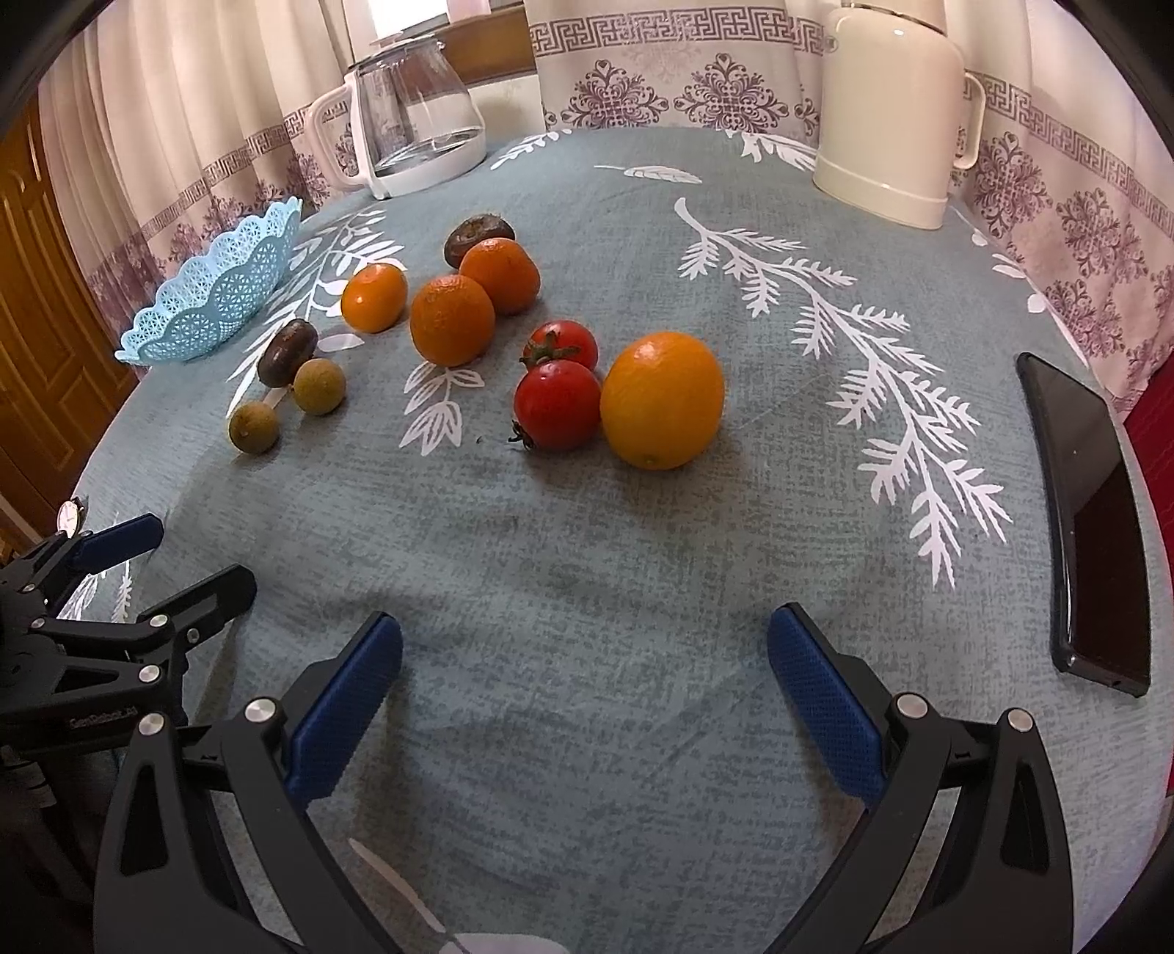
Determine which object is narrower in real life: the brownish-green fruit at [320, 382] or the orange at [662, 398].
brownish-green fruit
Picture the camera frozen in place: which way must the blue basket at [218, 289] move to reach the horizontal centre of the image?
right
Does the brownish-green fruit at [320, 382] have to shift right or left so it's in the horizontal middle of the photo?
right
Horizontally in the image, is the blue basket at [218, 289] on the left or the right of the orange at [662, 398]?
left
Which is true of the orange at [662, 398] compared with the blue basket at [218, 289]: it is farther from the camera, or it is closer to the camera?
closer
